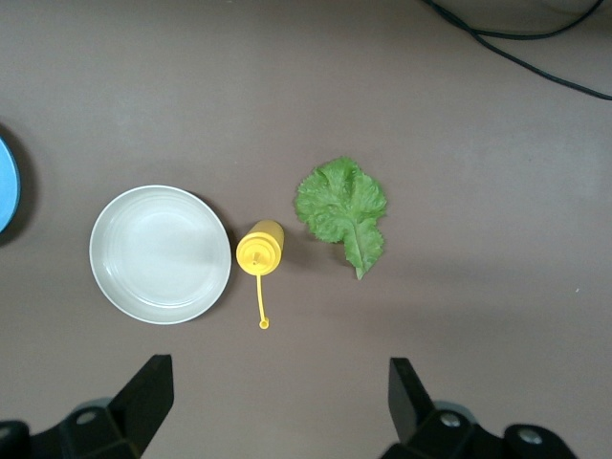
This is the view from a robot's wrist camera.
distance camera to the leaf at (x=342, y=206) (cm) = 51.2
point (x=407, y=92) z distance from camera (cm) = 50.6
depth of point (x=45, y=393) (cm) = 56.9
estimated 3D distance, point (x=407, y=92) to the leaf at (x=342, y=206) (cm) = 18.0
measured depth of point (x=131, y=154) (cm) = 51.9
